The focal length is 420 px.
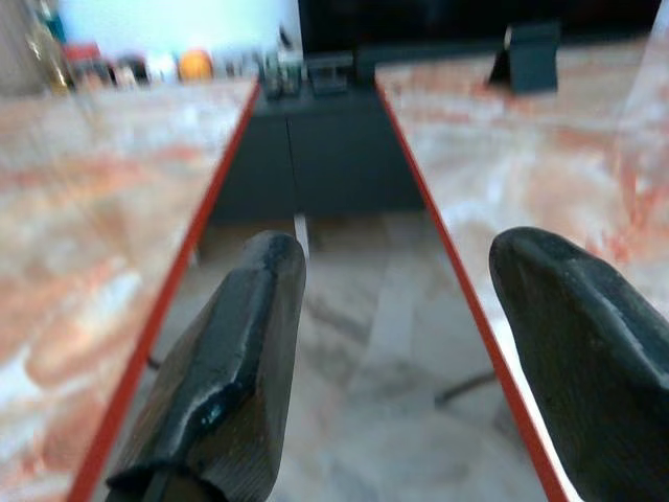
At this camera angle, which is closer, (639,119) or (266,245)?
(266,245)

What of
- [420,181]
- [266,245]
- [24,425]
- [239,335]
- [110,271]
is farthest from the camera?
[420,181]

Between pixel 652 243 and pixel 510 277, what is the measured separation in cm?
26.6

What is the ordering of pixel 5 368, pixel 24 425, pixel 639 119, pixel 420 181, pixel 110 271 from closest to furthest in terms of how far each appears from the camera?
pixel 24 425, pixel 5 368, pixel 110 271, pixel 420 181, pixel 639 119

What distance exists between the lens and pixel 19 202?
1.404ft

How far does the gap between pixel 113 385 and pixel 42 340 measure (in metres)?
0.071

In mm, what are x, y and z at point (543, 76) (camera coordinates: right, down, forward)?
(284, -227, 567)

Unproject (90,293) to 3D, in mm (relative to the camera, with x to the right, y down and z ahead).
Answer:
(-172, 34, 297)

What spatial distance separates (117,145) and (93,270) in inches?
11.33

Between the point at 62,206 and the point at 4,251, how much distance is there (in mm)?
76

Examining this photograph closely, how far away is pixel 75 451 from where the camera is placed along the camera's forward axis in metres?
0.200

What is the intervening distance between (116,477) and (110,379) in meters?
0.214

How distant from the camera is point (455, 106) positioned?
1.848 ft

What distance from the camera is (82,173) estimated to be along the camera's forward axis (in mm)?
480

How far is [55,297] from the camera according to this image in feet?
0.970

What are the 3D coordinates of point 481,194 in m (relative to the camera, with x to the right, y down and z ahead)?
(0.128, -0.044, 0.364)

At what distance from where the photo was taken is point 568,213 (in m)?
0.326

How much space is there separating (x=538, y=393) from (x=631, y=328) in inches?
1.02

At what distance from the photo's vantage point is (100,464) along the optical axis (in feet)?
0.672

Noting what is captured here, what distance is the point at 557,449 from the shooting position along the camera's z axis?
0.074m

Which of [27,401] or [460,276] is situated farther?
[460,276]

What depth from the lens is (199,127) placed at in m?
0.580

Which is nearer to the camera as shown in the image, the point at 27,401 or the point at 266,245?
the point at 266,245
